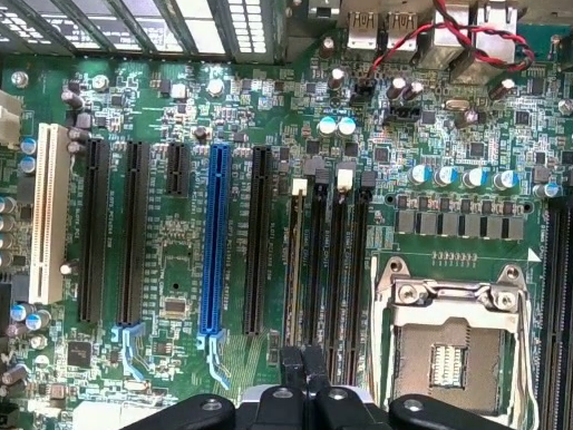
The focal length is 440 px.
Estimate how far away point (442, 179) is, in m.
0.20
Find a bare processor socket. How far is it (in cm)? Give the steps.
Pixel: (450, 348)
Opposite edges: (390, 335), (522, 342)
Size in the image = √((522 - 390)² + (342 - 335)²) = 132 px
True size ≈ 6.1 cm
Distance = focal length × true size / size in the image = 440 × 6.1 / 132 = 20.3 cm
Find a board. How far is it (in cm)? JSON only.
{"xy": [233, 364], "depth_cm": 21.7}
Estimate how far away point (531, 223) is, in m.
0.21
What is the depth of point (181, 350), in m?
0.22
